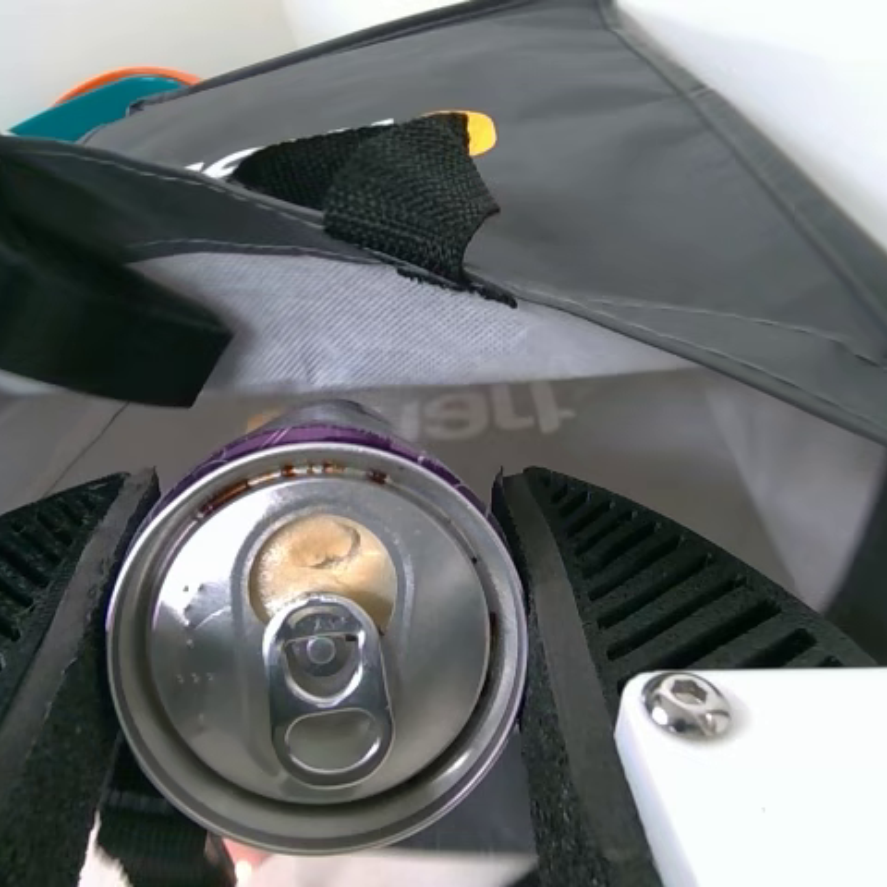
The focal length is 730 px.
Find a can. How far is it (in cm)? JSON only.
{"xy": [316, 619], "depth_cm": 9.1}
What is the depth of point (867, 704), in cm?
6.3
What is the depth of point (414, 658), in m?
0.096
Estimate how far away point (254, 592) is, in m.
0.094
